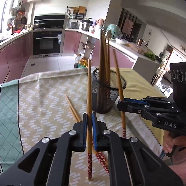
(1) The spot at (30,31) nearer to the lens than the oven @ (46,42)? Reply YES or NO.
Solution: YES
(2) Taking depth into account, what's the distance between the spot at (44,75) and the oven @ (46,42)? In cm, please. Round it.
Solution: 208
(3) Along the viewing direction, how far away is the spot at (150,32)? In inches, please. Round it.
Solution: 123
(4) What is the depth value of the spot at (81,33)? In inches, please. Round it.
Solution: 67
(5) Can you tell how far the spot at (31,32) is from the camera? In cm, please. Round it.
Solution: 130
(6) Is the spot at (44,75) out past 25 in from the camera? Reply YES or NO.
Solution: NO
